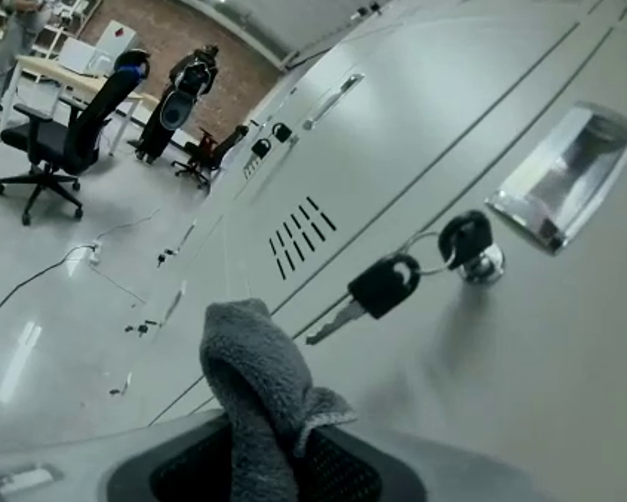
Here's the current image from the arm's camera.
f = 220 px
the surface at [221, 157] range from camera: 133.3 inches
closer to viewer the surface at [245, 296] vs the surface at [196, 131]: the surface at [245, 296]
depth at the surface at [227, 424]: 2.7 inches
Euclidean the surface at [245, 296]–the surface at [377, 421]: 6.6 inches
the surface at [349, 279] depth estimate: 5.6 inches
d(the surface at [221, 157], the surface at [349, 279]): 152.9 inches
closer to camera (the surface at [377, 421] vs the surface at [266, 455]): the surface at [266, 455]
